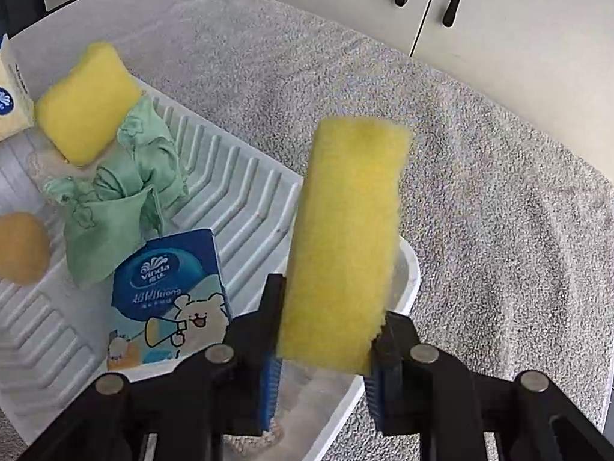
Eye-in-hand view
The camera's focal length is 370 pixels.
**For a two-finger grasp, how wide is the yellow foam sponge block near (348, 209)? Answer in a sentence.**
The true width of the yellow foam sponge block near (348, 209) is 2.5 cm.

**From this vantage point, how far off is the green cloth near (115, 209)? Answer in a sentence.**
The depth at the green cloth near (115, 209) is 13.4 cm.

